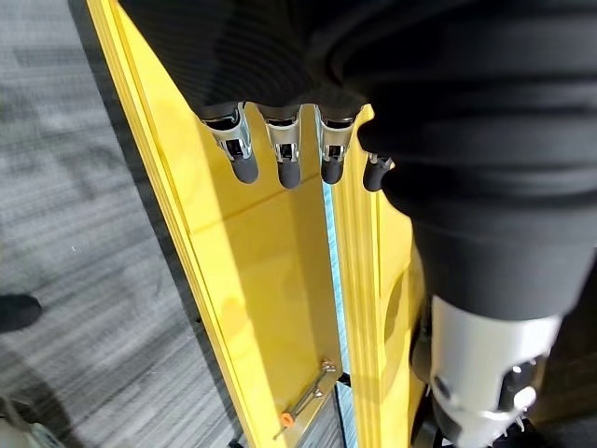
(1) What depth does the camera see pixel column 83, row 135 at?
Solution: From the viewpoint of this photo, pixel column 83, row 135 is 53.8 cm away.
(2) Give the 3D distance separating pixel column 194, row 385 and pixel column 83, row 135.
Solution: The distance from pixel column 194, row 385 to pixel column 83, row 135 is 64.7 cm.
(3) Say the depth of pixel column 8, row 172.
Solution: In this image, the depth of pixel column 8, row 172 is roughly 47.0 cm.
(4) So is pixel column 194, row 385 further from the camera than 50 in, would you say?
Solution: nope
